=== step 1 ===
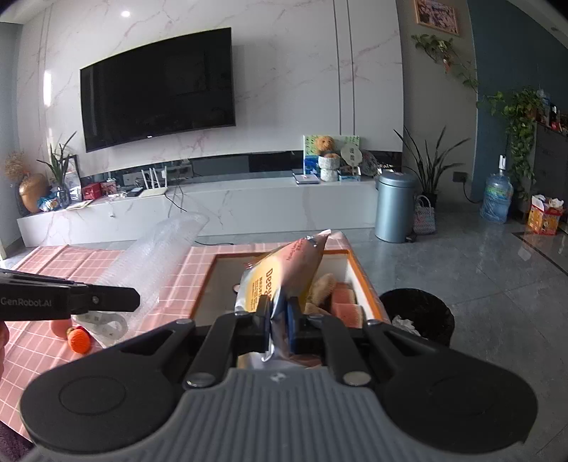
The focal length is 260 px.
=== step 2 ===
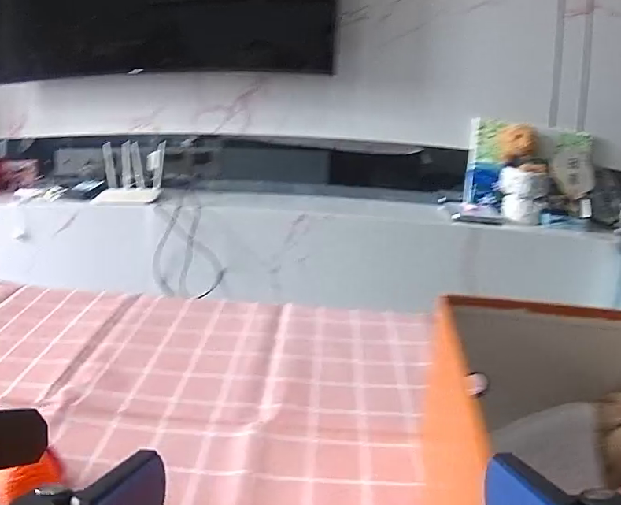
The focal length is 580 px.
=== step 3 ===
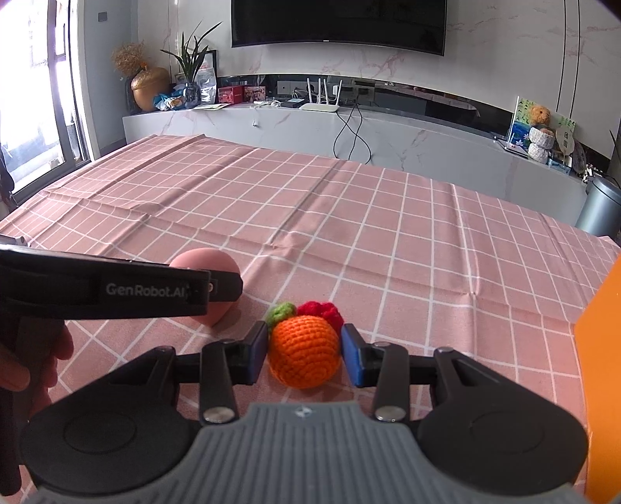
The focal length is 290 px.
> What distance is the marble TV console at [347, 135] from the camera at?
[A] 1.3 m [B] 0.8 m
[A]
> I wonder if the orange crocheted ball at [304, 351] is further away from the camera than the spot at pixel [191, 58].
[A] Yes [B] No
[B]
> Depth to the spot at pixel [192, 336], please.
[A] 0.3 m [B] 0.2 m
[B]
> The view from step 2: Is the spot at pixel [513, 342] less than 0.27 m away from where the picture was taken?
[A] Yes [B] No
[B]
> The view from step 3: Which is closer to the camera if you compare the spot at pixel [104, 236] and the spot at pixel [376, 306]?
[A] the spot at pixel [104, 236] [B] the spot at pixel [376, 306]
[B]
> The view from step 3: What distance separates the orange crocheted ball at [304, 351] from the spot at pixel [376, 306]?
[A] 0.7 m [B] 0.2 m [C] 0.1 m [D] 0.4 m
[C]
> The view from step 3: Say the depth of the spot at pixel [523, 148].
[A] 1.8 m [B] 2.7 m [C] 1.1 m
[C]
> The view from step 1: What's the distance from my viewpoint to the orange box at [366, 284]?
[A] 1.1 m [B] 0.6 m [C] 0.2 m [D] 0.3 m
[D]
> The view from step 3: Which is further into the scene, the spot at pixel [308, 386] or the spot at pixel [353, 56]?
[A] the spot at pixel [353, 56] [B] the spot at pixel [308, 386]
[A]
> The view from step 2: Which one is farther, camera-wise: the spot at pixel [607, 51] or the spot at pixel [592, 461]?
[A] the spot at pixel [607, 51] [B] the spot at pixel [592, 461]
[A]
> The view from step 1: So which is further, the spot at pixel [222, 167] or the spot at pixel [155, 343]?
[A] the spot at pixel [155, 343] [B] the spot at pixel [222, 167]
[B]
